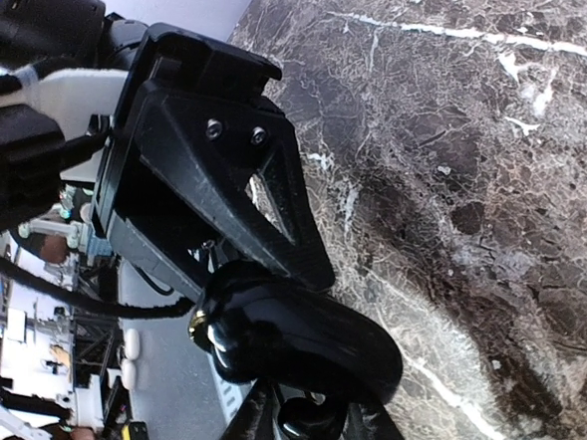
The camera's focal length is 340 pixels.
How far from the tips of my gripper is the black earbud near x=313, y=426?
1.5 centimeters
